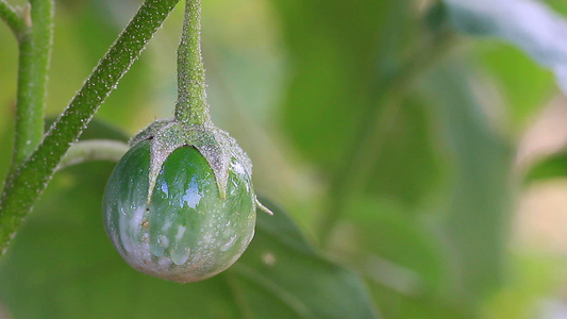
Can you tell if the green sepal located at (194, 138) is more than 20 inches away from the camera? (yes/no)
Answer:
no
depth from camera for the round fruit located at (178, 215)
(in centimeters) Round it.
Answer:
27 centimeters
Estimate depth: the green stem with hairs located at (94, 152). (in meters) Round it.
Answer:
0.32 meters
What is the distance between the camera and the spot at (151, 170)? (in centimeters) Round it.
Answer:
28 centimeters
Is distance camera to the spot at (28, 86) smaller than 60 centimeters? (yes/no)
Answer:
yes
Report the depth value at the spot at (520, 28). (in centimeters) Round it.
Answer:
39 centimeters
